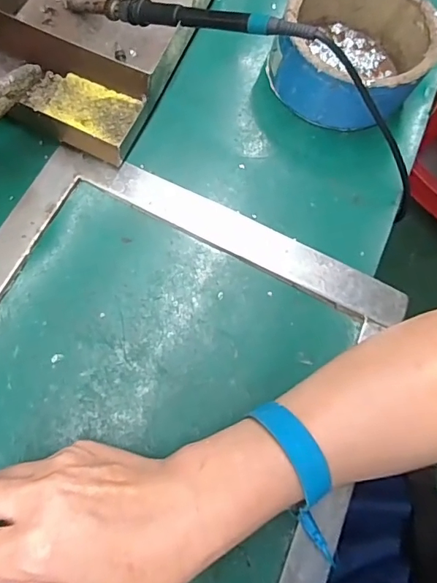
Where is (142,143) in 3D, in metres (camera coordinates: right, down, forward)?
(-0.064, -0.124, 0.366)

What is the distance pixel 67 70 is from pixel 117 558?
0.328m

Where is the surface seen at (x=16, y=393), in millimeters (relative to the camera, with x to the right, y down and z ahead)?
(-140, 68, 320)

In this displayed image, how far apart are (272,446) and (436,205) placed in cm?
104.0

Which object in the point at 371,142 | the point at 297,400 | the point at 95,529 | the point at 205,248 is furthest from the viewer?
the point at 371,142

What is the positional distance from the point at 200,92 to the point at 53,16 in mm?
161

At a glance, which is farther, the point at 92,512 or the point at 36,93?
the point at 36,93

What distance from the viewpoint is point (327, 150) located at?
1.292ft

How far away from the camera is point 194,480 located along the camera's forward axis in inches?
10.46

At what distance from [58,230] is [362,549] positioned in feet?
1.178

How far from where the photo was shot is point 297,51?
0.344m

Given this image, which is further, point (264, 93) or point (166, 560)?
point (264, 93)

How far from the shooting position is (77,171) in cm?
35.7

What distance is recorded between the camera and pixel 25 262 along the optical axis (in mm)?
336

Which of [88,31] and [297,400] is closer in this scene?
[297,400]

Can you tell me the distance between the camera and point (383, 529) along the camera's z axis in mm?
460

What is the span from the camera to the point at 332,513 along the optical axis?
0.325 meters

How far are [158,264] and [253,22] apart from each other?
0.191 meters

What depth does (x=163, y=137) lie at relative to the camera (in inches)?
14.58

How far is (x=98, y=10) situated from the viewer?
35.8cm

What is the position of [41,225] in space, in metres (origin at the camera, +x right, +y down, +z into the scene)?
(-0.138, -0.052, 0.343)

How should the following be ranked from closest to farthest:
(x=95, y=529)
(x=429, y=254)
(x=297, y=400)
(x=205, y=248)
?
(x=95, y=529) < (x=297, y=400) < (x=205, y=248) < (x=429, y=254)

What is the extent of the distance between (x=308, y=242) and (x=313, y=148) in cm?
8.6
